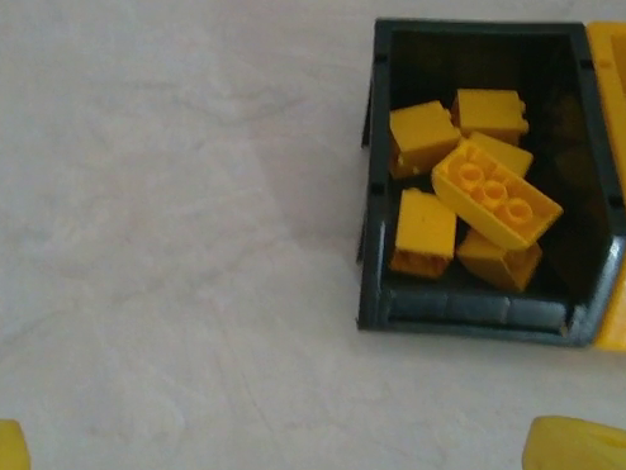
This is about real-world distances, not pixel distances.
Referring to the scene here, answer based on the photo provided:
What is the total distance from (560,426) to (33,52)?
1.548 feet

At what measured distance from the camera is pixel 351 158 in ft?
1.17

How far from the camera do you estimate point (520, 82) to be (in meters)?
0.34

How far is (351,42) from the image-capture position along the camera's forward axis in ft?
1.35

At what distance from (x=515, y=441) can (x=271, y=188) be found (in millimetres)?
212

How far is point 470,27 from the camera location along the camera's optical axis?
309mm

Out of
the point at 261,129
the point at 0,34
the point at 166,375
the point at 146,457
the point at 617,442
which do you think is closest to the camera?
the point at 617,442

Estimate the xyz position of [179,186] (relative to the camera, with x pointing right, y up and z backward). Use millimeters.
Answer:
(-94, 34, -346)

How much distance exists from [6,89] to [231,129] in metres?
0.20

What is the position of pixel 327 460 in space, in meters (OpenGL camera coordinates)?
(0.008, -0.121, -0.262)

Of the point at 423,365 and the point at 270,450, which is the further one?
the point at 423,365

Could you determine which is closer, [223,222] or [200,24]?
[223,222]

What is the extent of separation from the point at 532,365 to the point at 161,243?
0.780ft

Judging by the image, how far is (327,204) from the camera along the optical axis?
1.113 ft

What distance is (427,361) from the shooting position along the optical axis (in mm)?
288

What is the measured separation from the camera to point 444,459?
264mm

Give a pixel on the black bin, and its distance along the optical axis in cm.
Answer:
[468,313], 26.7 cm

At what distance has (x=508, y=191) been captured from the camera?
29.1 centimetres
